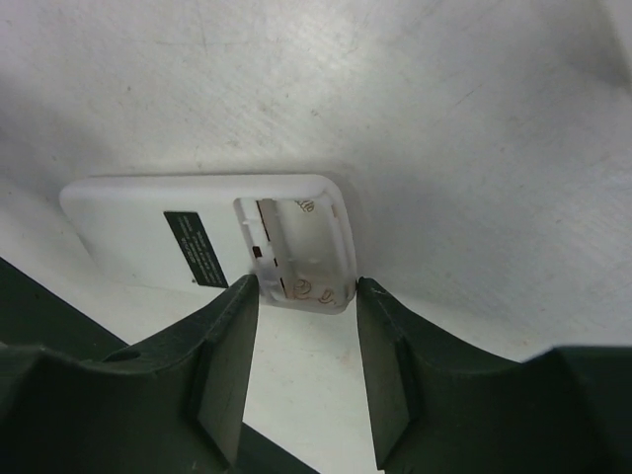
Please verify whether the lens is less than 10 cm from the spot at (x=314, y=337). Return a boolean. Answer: False
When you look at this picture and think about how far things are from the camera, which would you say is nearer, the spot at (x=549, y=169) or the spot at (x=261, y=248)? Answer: spot at (x=549, y=169)
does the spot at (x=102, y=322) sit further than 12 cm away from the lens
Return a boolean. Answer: True
